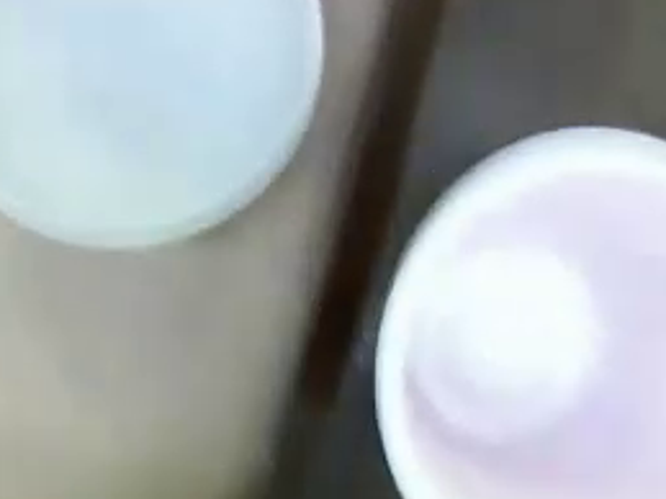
### How far into the scene is the spot at (x=649, y=201), counting from the camera?
Estimated at 207 mm.

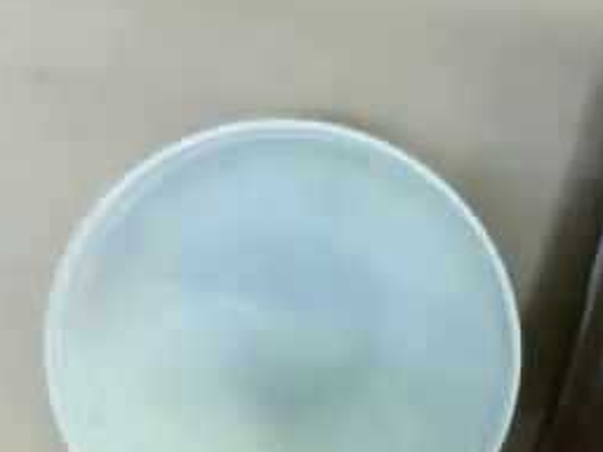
### How far into the scene is the spot at (x=147, y=170), counting from the camera?
Estimated at 195 mm.

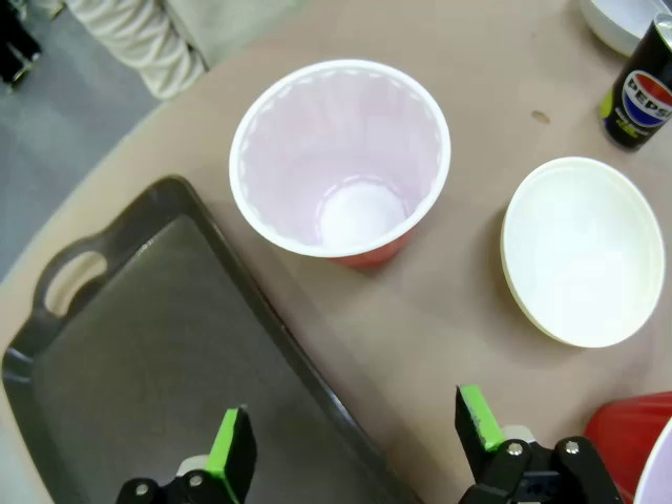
### How far into the scene is the spot at (x=394, y=208), counting from the camera?
Estimated at 247 mm.

